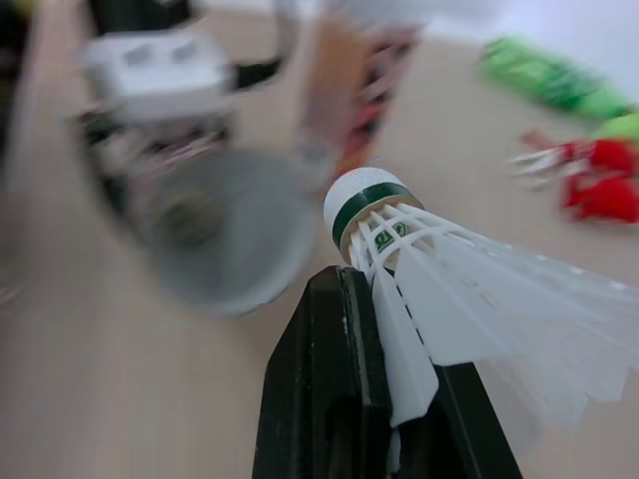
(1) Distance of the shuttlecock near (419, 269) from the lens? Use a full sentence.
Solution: The photo places the shuttlecock near (419, 269) at a depth of 74 mm.
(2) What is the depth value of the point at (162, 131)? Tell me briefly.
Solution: The point at (162, 131) sits 176 mm from the camera.
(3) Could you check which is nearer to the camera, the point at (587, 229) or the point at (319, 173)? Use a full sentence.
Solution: Comparing the point at (587, 229) and the point at (319, 173), the smaller distance from the camera belongs to the point at (319, 173).
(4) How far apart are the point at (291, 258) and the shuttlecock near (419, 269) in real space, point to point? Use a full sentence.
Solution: The distance from the point at (291, 258) to the shuttlecock near (419, 269) is 80 mm.
